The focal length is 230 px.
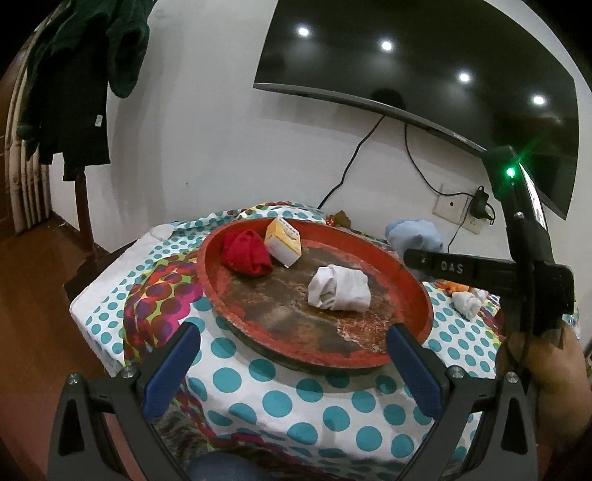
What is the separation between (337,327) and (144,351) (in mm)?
231

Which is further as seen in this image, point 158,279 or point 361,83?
point 361,83

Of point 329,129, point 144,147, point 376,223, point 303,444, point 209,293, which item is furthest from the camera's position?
point 144,147

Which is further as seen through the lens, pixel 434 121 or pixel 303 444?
pixel 434 121

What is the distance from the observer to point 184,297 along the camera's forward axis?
0.788 feet

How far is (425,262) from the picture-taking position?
15.6 centimetres

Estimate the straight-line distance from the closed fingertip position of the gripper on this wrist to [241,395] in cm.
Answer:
9.3

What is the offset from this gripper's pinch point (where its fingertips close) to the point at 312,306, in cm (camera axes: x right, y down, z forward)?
(2.5, 2.9, 14.8)

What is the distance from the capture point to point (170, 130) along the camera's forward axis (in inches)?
24.49

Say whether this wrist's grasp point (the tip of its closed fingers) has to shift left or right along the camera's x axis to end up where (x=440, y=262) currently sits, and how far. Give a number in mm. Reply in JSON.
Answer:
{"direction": "right", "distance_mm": 108}

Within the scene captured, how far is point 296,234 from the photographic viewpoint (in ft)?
1.285

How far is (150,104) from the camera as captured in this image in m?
0.595

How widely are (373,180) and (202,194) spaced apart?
0.522m

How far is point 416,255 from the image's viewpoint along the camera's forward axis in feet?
0.668

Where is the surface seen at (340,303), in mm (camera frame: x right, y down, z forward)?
(57, 58, 265)

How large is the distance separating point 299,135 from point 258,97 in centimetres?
16.9

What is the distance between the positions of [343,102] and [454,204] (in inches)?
14.97

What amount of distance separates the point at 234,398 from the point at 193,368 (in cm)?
4.5

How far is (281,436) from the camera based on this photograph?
0.143 meters

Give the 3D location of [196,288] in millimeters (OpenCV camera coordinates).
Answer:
(-117, 41, 259)

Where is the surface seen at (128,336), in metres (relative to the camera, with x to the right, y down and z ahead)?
(-0.197, 0.098, 0.210)

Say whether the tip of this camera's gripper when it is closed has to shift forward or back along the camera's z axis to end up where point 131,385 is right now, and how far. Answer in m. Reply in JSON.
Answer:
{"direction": "back", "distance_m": 0.076}

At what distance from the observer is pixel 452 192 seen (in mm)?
469

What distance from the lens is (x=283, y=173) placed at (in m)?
0.590

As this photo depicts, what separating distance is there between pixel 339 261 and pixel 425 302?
174 millimetres

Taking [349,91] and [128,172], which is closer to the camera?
[349,91]

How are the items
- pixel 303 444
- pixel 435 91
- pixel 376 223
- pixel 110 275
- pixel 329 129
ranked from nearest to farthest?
pixel 303 444 → pixel 435 91 → pixel 110 275 → pixel 329 129 → pixel 376 223
